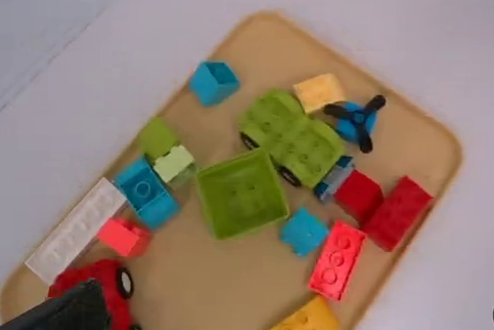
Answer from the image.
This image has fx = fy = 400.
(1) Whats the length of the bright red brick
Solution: About 0.06 meters, I think.
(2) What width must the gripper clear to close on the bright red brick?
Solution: Probably around 0.03 meters.
